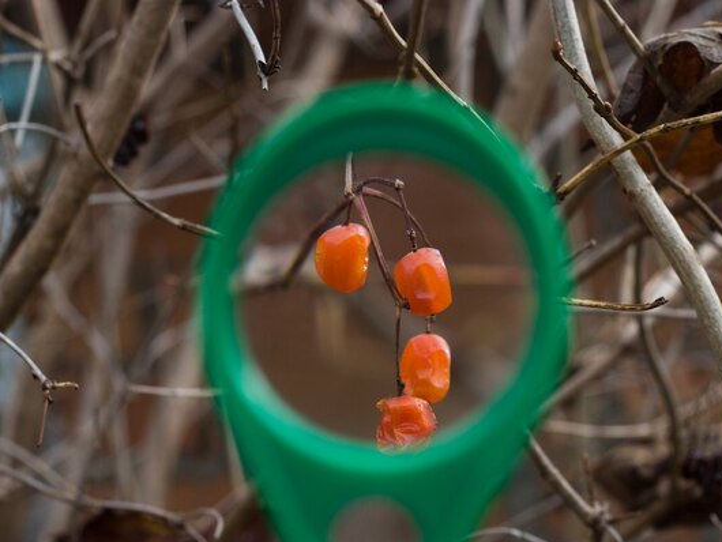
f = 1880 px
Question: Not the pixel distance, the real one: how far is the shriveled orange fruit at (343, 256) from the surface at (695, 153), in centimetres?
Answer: Around 12 cm.

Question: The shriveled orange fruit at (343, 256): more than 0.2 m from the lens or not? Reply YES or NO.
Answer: YES.

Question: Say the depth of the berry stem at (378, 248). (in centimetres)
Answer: Around 30 cm.

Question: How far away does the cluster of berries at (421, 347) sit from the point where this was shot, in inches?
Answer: Around 11 in.

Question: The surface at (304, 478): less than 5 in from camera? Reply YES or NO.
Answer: NO.

